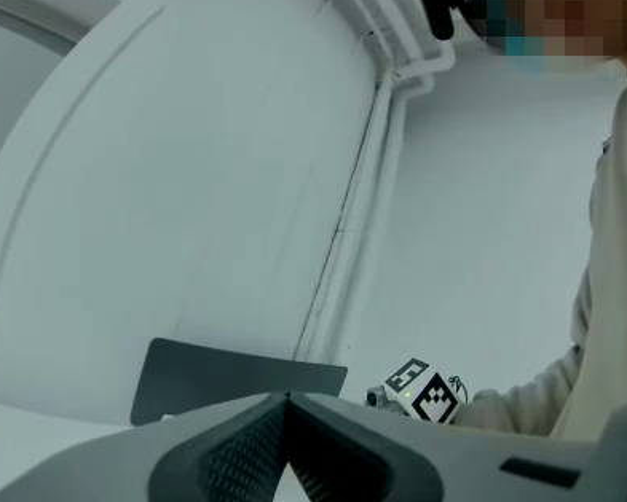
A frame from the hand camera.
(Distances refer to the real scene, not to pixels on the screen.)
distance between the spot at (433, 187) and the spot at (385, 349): 87.5 centimetres
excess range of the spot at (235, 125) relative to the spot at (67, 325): 34.2 centimetres
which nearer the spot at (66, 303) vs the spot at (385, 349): The spot at (66, 303)
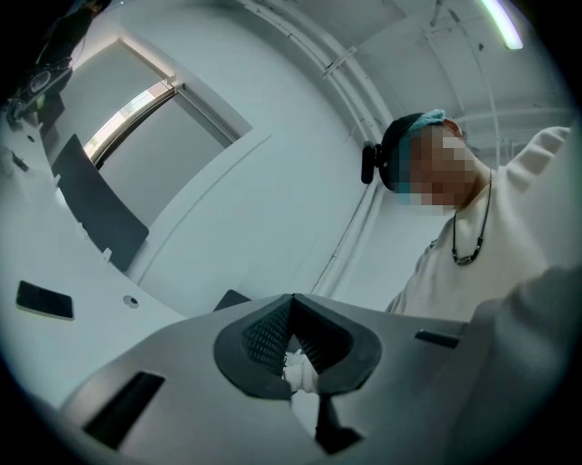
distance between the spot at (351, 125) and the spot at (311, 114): 59.9 centimetres
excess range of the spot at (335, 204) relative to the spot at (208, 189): 53.3 centimetres
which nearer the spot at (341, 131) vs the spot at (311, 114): The spot at (311, 114)
